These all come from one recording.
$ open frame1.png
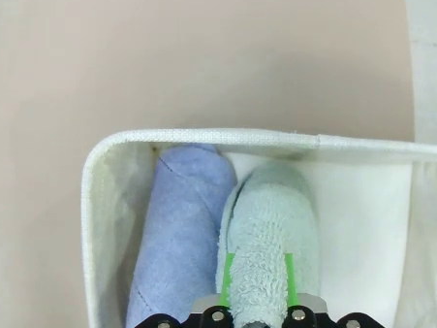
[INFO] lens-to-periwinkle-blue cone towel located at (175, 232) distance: 24.8 centimeters
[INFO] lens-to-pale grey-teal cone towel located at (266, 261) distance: 12.5 centimeters
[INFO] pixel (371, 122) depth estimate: 32.0 centimeters
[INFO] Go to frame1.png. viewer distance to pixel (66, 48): 34.2 centimeters
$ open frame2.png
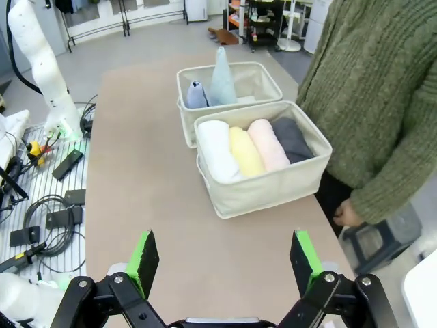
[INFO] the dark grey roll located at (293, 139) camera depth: 61.8 centimeters
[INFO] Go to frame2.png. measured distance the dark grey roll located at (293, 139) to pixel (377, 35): 33.6 centimeters
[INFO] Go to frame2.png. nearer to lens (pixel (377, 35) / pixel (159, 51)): pixel (377, 35)
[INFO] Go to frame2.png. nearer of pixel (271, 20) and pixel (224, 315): pixel (224, 315)
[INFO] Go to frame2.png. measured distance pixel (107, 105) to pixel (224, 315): 81.5 centimeters
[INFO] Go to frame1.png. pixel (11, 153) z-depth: 35.2 centimeters
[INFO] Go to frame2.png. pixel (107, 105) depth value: 86.5 centimeters
